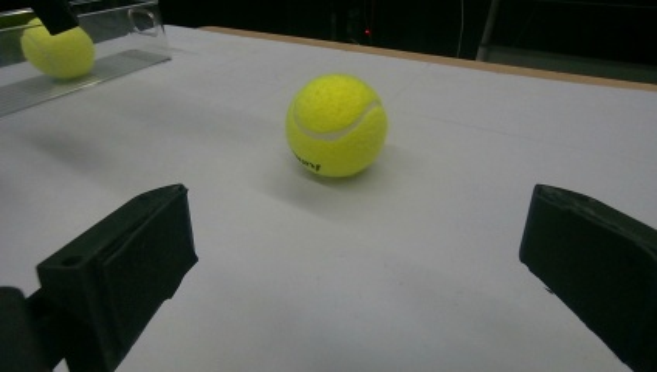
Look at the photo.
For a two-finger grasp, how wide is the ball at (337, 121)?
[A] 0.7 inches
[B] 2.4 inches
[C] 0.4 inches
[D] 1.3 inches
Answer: B
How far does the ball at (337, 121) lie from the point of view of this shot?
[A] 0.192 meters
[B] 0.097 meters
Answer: A
